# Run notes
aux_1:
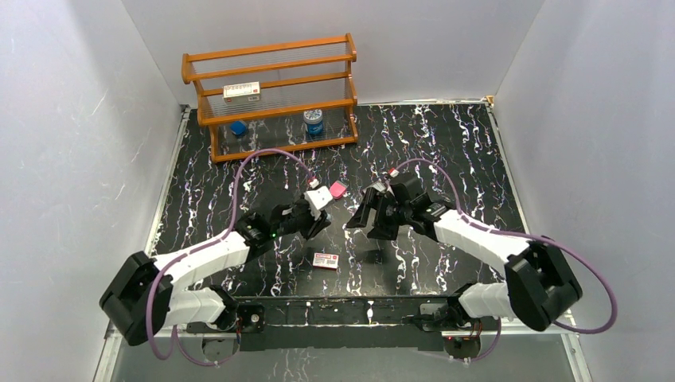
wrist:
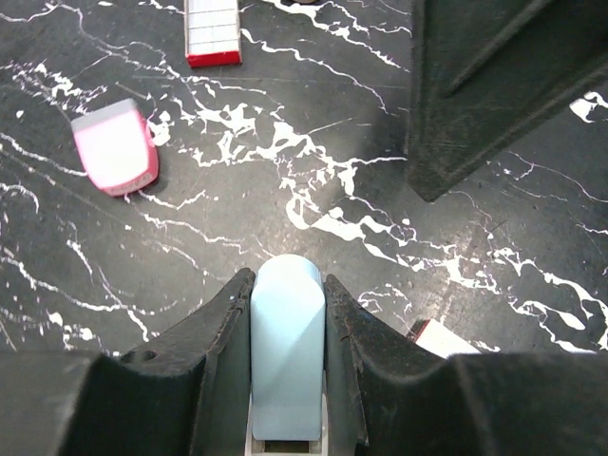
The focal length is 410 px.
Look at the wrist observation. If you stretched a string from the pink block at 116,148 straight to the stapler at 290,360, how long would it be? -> 19.3 centimetres
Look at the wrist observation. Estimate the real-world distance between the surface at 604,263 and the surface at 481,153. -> 18.2 centimetres
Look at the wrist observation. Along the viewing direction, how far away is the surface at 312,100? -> 27.7 centimetres
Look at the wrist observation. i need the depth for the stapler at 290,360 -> 11.9 centimetres
